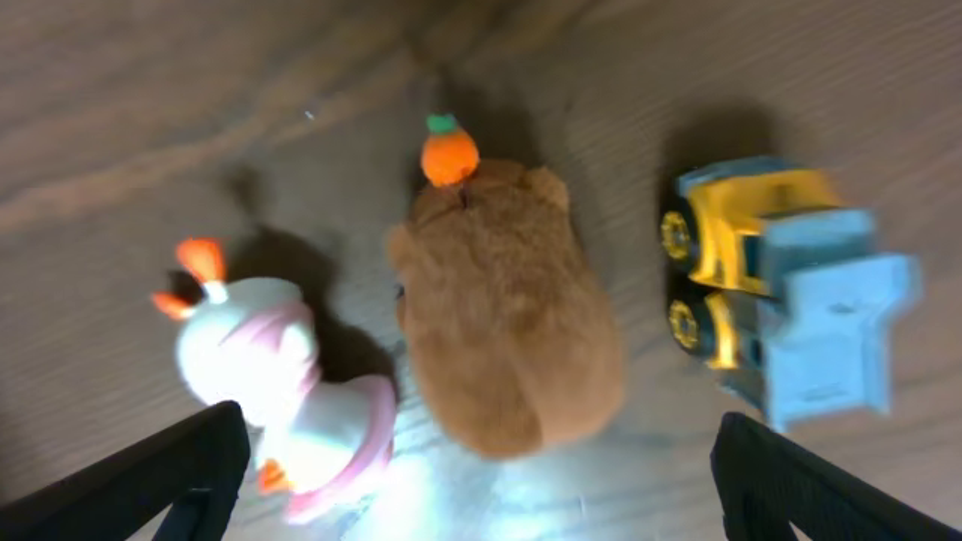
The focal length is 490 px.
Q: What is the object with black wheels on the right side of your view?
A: A toy truck
Q: teleop check: sideways distance from claw to the yellow-and-blue toy truck located at <782, 301>? Use cm. Tell me briefly.
A: Around 10.8 centimeters to the right.
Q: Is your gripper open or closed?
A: My gripper is open.
Q: Is the white-and-pink toy located at <278, 382> left or right of the gripper, and by how much? Use cm. Tell me briefly.
A: Close to 7.8 centimeters to the left.
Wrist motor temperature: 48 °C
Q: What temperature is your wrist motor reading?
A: My wrist motor is reading 48 °C.
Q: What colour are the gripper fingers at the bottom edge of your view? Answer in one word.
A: Black
Q: How long is a straight line from the fingertips to the brown plush located at <508, 325>? Use cm. Tell me briefly.
A: approx 6.6 centimeters
